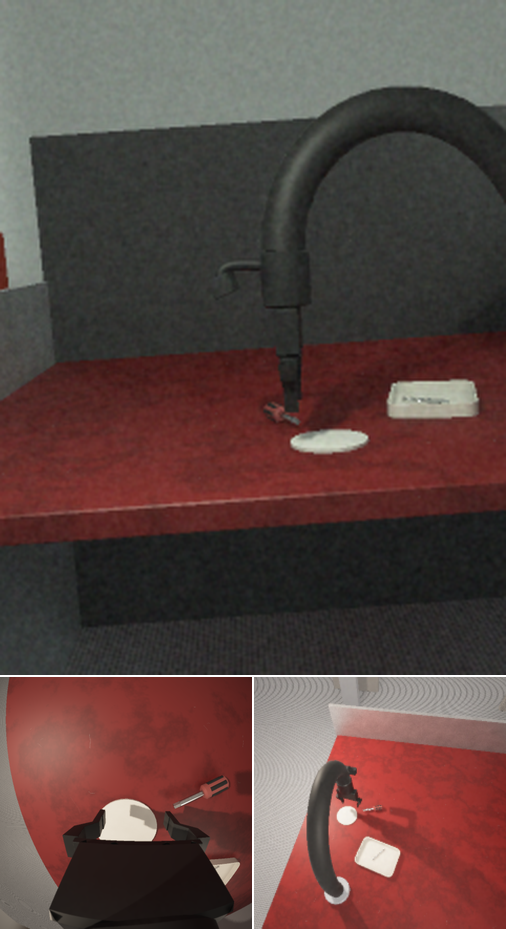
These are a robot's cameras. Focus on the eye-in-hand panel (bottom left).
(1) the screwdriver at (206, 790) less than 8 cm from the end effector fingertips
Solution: No
